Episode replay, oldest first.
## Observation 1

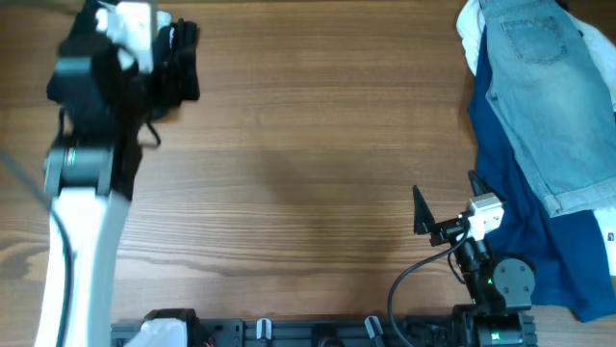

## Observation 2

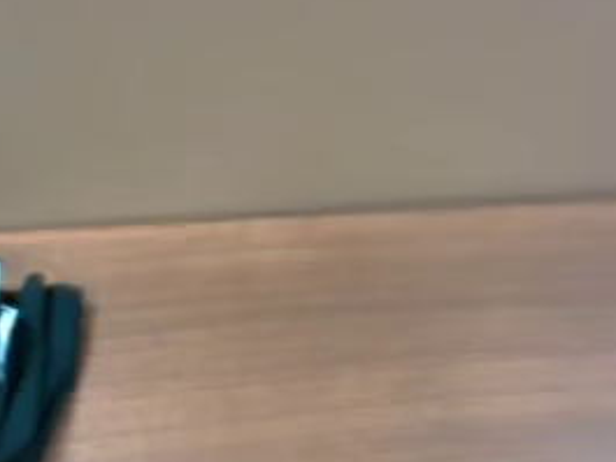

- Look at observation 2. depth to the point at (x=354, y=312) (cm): 53
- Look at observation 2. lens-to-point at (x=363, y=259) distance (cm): 57
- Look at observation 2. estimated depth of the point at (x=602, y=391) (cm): 52
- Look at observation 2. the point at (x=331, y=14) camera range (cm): 45
